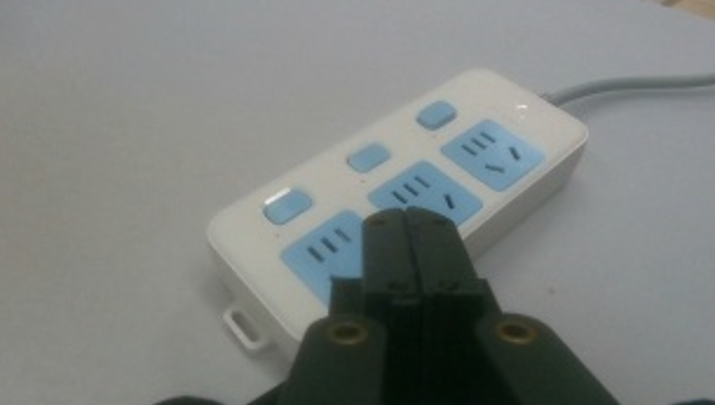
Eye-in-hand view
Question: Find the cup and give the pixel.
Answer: Not visible

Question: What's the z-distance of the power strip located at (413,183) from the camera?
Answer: 208 mm

